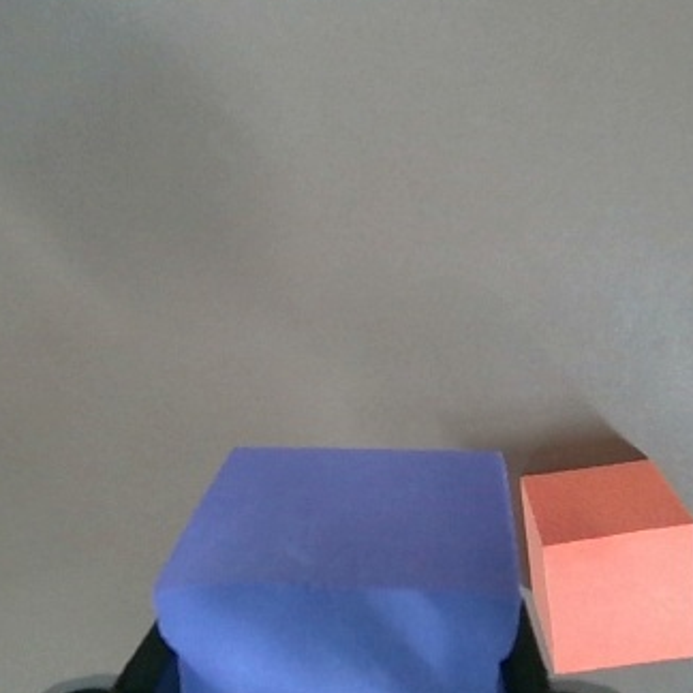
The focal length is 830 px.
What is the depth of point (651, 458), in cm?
37.6
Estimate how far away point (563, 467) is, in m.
0.38
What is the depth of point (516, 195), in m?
0.34
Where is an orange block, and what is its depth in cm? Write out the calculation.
Pixel: (608, 527)
Endpoints: (602, 468), (628, 663)
Span in pixels = √((628 − 602)² + (663 − 468)²) = 197 px
Real span ≈ 8.1 cm
Depth = focal length × real span / span in pixels = 830 × 8.1 / 197 = 34.1 cm
